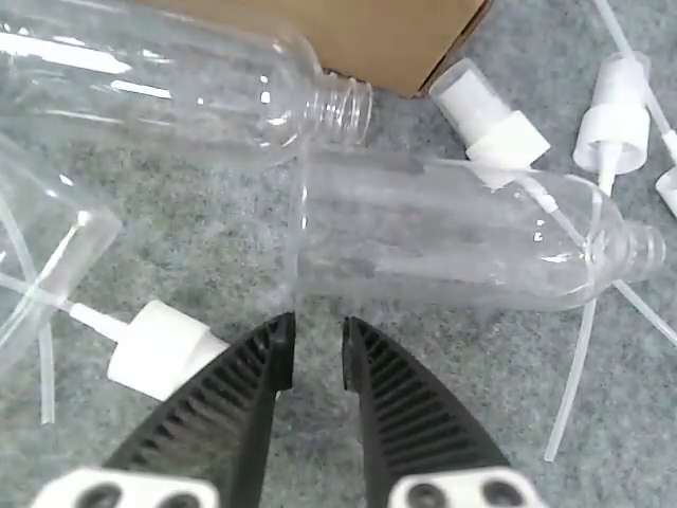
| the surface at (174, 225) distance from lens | 14.4 centimetres. |
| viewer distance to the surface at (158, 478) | 7.4 centimetres. |
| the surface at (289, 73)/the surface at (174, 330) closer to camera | The surface at (174, 330). |
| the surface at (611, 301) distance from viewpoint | 17.0 centimetres. |
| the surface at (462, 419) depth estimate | 9.4 centimetres. |
